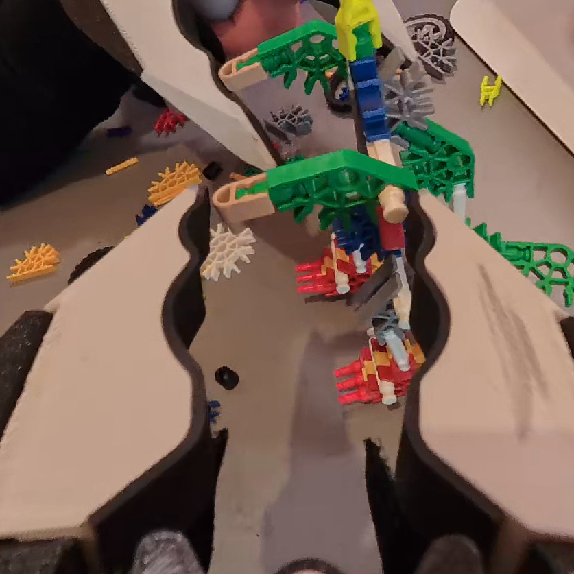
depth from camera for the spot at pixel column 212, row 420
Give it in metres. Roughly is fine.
I'd say 0.27 m.
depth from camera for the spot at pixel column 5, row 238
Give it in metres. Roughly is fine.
I'd say 0.41 m.
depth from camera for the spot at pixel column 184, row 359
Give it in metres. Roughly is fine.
I'd say 0.09 m.
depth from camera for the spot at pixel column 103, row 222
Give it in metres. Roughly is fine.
I'd say 0.38 m.
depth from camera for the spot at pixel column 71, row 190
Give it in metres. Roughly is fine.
I'd say 0.42 m.
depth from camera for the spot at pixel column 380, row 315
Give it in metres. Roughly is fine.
I'd say 0.20 m.
